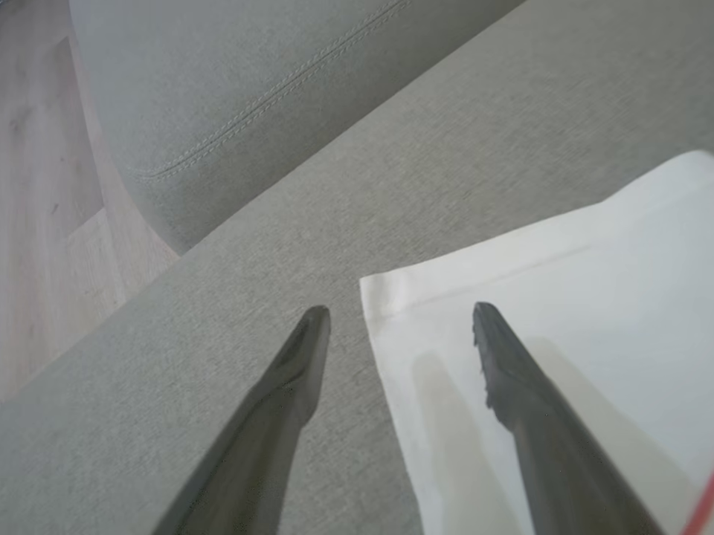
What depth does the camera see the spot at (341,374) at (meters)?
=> Around 0.139 m
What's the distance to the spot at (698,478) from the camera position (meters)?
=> Around 0.082 m
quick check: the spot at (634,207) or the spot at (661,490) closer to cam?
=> The spot at (661,490)
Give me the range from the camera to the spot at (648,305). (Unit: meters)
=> Around 0.103 m
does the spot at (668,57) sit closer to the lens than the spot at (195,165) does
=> Yep
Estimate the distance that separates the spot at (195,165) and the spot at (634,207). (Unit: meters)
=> Around 0.319 m
